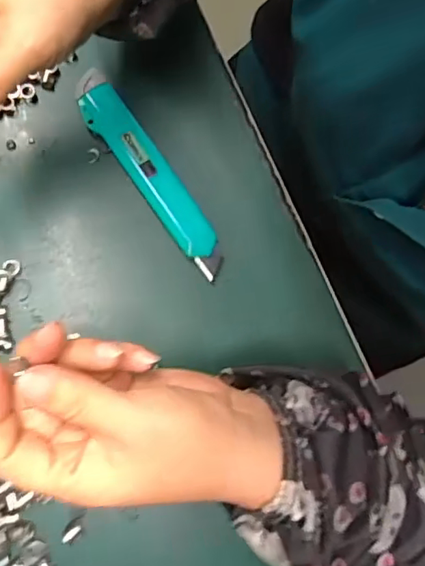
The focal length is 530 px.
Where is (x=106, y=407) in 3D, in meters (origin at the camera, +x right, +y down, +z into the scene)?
(-0.045, 0.049, 0.219)

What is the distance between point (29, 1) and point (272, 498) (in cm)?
23.6

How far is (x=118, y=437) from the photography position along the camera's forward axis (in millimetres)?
218

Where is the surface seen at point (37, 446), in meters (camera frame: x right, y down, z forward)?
(-0.074, 0.066, 0.223)

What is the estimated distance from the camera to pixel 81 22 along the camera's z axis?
8.72 inches

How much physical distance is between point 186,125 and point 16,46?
0.561ft

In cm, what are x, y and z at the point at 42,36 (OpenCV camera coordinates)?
(-7.4, -10.8, 21.1)

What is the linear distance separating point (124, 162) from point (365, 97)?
0.169 m

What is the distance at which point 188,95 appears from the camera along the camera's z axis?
36.6 centimetres

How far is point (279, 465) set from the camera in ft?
0.816

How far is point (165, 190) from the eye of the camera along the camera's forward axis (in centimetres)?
34.5

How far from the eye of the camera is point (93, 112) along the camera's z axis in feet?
1.129

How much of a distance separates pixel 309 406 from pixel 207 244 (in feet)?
0.402

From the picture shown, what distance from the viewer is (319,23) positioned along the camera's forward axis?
0.252 meters

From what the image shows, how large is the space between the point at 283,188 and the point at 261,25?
0.272m

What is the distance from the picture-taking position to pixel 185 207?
1.141 feet

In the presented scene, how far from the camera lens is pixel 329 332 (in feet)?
1.196
